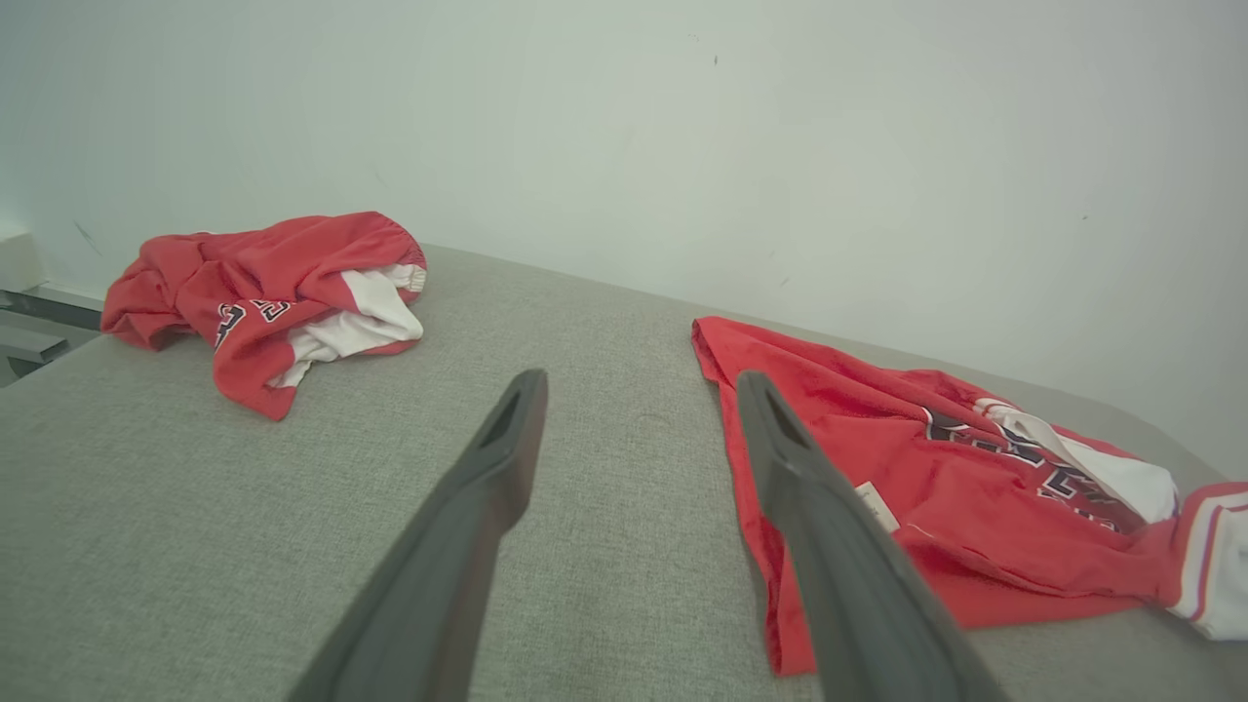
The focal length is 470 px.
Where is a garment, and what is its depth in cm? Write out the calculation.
Pixel: (292, 291)
Edges: (124, 341), (410, 302)
Span in pixels = √((410 - 124)² + (341 - 302)²) = 289 px
True span ≈ 17.5 cm
Depth = focal length · true span / span in pixels = 470 · 17.5 / 289 = 28.5 cm
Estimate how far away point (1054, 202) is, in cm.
62.4
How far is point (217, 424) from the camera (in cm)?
23.9
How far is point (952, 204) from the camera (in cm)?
63.0
